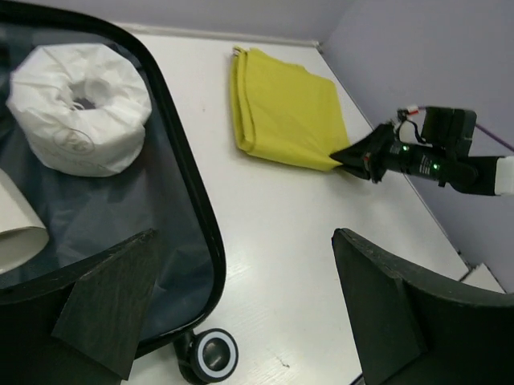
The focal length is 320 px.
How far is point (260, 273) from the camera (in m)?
0.460
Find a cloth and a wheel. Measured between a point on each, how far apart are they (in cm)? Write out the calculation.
Cloth: at (286, 107), depth ≈ 63.3 cm
Wheel: at (214, 354), depth ≈ 33.6 cm
Offset in the image plane ≈ 36.5 cm
Depth offset = 63.3 - 33.6 = 29.7 cm
Total distance = √(offset in the image plane² + depth offset²) = √(36.5² + 29.7²) = 47.1 cm
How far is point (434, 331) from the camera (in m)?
0.063
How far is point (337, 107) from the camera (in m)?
0.711
